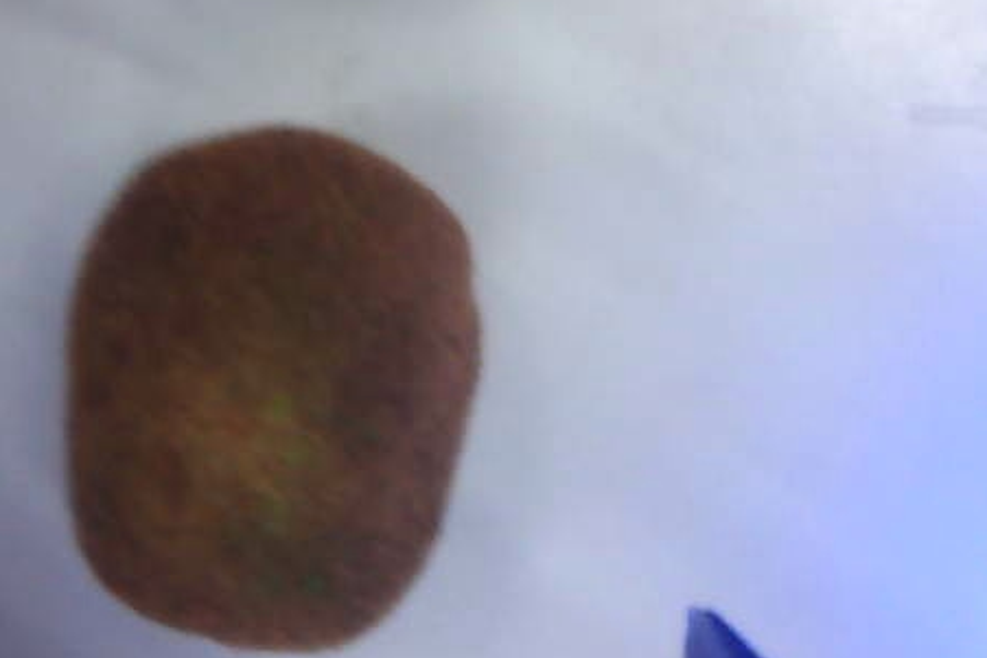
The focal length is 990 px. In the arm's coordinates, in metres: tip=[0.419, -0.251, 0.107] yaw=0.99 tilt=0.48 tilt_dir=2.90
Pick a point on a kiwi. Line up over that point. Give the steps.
Kiwi: at (272, 385)
Spot straight below the gripper: (355, 532)
Gap right in the image ≈ -0.009 m
Gap up in the image ≈ 0.018 m
Image right, in the arm's axes = (cos(yaw), sin(yaw)) = (cos(0.99), sin(0.99)) = (0.549, 0.836)
Image up, in the arm's axes = (-sin(yaw), cos(yaw)) = (-0.836, 0.549)
Move = gap right × image right + gap up × image up = -0.009 × (0.549, 0.836) + 0.018 × (-0.836, 0.549) = (-0.020, 0.002) m
Target = tip + move = (0.419, -0.251) + (-0.020, 0.002) = (0.399, -0.249) m
Distance to move = √((-0.020)² + 0.002²) = 0.02010 m
Lined up already (within 0.02 m)? 0.02010 ≥ 0.02, so no
